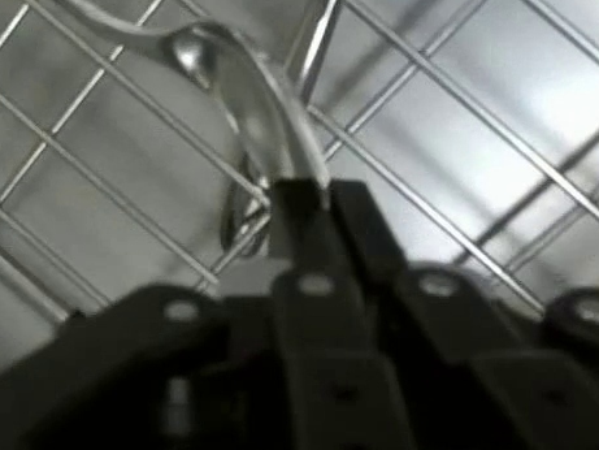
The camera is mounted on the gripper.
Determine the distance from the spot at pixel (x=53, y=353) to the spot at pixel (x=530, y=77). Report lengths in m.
0.171 meters
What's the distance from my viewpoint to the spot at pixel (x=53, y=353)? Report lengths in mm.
110 millimeters
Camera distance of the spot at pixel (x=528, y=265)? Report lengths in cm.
26.5 centimeters
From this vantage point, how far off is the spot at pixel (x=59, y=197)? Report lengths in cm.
27.9 centimeters
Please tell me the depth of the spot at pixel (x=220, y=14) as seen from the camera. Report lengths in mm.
254 millimeters
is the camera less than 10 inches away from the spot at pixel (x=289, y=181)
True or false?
true
